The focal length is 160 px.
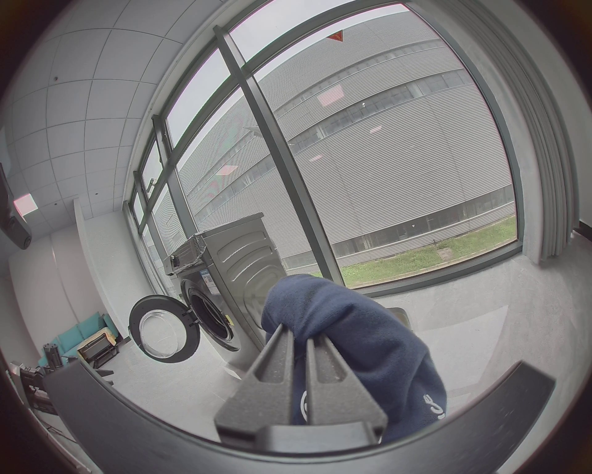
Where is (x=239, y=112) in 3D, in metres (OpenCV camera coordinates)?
(-0.499, -1.064, 1.110)

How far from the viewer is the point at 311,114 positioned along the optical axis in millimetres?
885

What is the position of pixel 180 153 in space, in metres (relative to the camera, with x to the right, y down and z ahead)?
(-1.391, -0.991, 1.513)

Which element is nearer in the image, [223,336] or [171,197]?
[223,336]

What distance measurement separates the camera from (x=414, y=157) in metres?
0.737

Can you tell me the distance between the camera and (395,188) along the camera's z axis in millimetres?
840

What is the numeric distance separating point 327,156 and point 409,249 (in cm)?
80.0

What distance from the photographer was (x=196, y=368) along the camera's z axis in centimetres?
90.5

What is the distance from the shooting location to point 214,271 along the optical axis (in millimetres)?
531

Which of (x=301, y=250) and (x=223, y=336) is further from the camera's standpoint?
(x=301, y=250)

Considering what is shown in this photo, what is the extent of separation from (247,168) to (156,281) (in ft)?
12.626

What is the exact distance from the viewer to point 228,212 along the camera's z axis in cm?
145.0

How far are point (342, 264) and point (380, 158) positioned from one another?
752 millimetres

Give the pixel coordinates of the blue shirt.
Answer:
(363, 345)

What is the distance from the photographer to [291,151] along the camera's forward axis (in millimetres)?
1008

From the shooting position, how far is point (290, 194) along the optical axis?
0.994 meters

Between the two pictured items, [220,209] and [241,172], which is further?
[220,209]

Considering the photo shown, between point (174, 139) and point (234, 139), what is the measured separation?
1.140 metres
